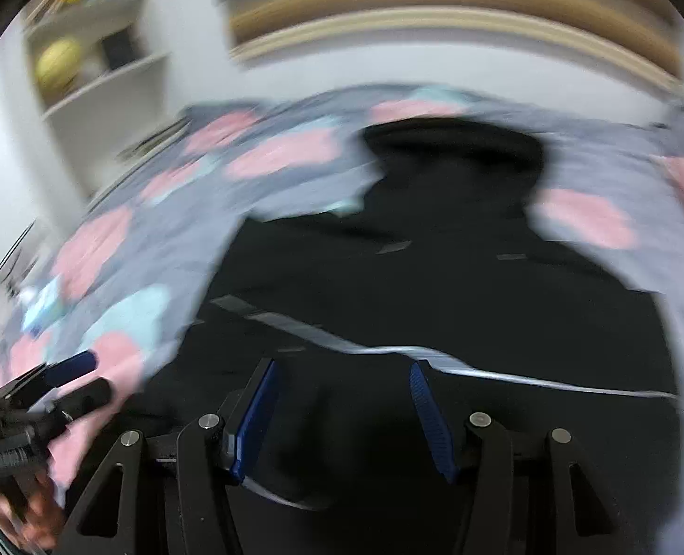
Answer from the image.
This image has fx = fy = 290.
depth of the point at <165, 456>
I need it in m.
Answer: 0.058 m
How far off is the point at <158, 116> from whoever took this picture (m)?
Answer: 0.918 m
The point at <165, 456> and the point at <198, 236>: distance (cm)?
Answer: 38.7 cm
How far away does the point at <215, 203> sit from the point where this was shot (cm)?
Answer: 44.8 cm
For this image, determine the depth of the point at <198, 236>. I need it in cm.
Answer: 39.0 cm
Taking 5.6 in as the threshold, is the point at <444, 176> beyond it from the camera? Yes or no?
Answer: Yes
